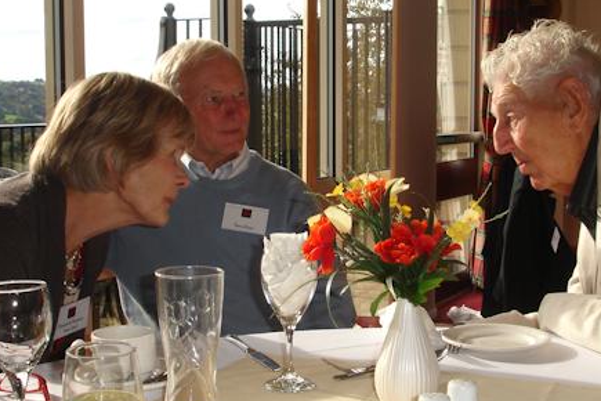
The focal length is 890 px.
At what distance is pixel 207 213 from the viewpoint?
7.95ft

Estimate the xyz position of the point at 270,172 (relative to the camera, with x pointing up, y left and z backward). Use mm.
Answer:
(80, 86, -2542)

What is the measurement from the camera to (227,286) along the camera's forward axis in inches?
92.8

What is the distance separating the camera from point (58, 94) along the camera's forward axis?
10.6 feet

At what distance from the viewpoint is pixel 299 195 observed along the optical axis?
2.52 metres

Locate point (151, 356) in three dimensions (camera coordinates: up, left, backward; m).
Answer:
(-0.25, 0.24, -1.43)

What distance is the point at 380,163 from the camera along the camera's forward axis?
5.58 meters

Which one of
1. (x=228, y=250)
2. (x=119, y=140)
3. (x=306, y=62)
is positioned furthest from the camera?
(x=306, y=62)

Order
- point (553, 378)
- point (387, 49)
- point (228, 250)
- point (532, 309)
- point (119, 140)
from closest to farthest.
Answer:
point (553, 378), point (119, 140), point (228, 250), point (532, 309), point (387, 49)

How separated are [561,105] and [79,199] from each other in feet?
3.74

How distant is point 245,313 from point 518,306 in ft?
4.35

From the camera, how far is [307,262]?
1.43 meters

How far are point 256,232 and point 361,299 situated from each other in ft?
6.80

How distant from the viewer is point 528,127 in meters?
2.17

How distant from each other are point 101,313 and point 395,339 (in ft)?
7.63

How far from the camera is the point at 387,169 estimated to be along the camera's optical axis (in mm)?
5490

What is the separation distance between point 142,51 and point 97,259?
5.28ft

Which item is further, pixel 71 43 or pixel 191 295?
pixel 71 43

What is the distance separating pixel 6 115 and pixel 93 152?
1.28 meters

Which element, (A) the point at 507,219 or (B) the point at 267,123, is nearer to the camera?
(A) the point at 507,219

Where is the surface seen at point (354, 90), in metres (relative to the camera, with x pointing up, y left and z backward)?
(0.64, -0.31, -5.22)

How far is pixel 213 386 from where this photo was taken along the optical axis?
122 centimetres

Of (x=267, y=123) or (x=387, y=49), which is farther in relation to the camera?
(x=387, y=49)
